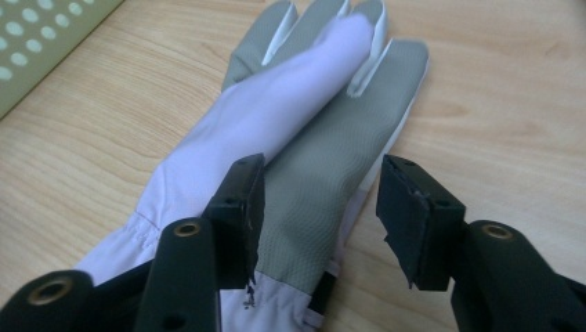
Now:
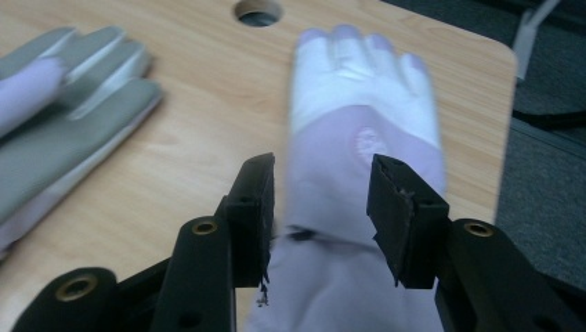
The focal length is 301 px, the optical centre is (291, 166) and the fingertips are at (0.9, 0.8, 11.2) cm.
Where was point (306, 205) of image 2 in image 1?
out of view
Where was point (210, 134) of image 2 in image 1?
[507, 97]
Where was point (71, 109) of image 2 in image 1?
[348, 84]
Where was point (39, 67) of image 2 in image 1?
[348, 26]
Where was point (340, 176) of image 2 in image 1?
out of view
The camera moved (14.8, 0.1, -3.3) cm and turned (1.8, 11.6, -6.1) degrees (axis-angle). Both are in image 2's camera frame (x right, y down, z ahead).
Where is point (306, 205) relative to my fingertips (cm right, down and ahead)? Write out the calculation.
Match in image 1: out of view, so can't triangulate
Estimated depth ≈ 15.7 cm
Right of the camera = (x - centre x) · depth / focal length = (306 - 291) · 15.7 / 301 = 0.8 cm
Down from the camera = (y - centre y) · depth / focal length = (205 - 166) · 15.7 / 301 = 2.0 cm
Offset = (right, down, depth) - fingertips = (0.8, 2.0, 15.7) - (0.9, 0.8, 11.2) = (-0.1, 1.2, 4.5) cm
Would the fingertips close on that exact spot? no
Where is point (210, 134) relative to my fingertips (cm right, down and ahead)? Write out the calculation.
Match in image 1: (507, 97)
Lens distortion: small
Corrected for the turn = (507, 97) rotated by (-1.8, -11.6, 6.1) degrees = (429, 132)
Parallax in x = 429 - 210 = 219 px
Pixels from centre = 429 - 291 = 138 px
Depth = (focal length · move right - pixels from centre · move ahead) / parallax = (301 · 14.8 - 138 · (-3.3)) / 219 = (4454.8 - (-455.4)) / 219 = 4910.2 / 219 = 22.4 cm
Right of the camera = (x - centre x) · depth / focal length = (210 - 291) · 22.4 / 301 = -6.0 cm
Down from the camera = (y - centre y) · depth / focal length = (134 - 166) · 22.4 / 301 = -2.4 cm
Offset = (right, down, depth) - fingertips = (-6.0, -2.4, 22.4) - (0.9, 0.8, 11.2) = (-6.9, -3.2, 11.2) cm
Would the fingertips close on that exact spot? no
